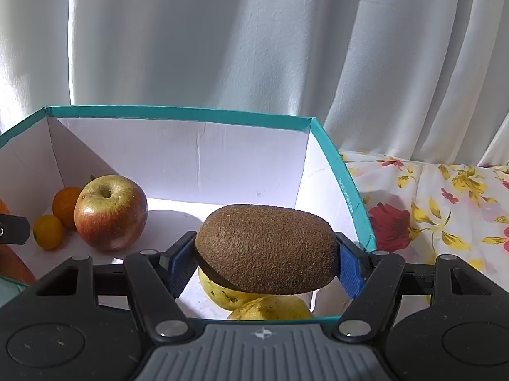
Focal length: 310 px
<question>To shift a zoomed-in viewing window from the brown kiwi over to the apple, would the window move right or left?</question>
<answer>Left</answer>
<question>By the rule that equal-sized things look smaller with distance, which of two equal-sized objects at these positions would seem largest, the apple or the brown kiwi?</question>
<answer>The brown kiwi</answer>
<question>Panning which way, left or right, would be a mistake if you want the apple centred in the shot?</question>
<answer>Right</answer>
